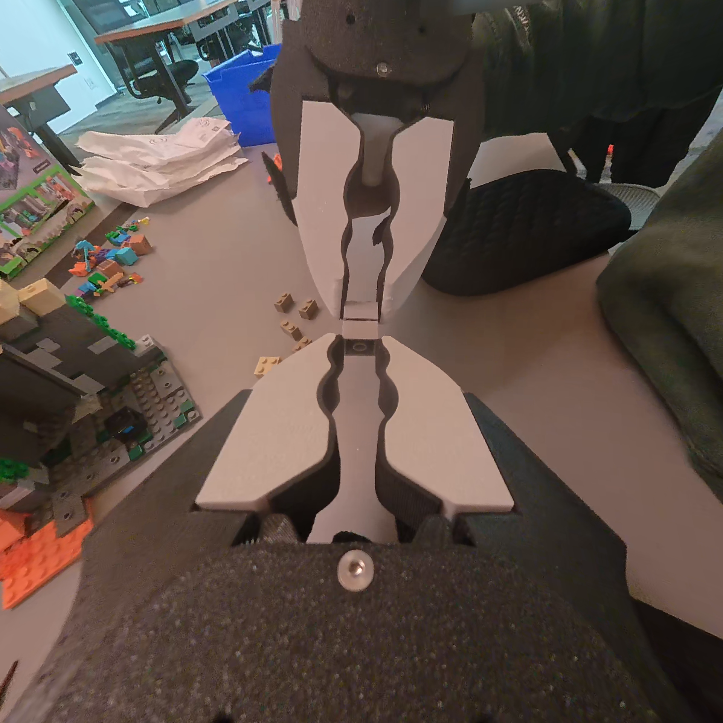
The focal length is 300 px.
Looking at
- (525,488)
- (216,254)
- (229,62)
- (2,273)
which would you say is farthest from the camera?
(229,62)

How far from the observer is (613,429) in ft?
0.559

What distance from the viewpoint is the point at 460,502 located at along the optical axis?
6.4 centimetres

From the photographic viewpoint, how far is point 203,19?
7.691ft

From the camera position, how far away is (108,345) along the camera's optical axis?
0.744 ft

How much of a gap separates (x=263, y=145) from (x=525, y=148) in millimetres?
416

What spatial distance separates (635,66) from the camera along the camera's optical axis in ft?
0.671

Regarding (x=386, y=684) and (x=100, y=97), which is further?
(x=100, y=97)

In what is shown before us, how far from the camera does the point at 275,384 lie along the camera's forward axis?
0.095 m

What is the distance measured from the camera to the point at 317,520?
168mm

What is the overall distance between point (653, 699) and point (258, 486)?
6.9 cm

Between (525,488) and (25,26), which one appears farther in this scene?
(25,26)

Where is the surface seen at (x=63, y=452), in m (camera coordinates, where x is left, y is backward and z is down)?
(0.209, -0.213, 0.064)

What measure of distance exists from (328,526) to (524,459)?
0.127 metres

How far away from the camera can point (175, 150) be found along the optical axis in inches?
18.83

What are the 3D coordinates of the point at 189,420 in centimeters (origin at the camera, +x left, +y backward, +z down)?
(12.2, -21.5, 4.2)

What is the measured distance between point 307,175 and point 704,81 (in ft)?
0.936

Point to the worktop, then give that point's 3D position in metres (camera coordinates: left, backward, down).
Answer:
(508, 391), at (-0.094, -0.194, 0.019)
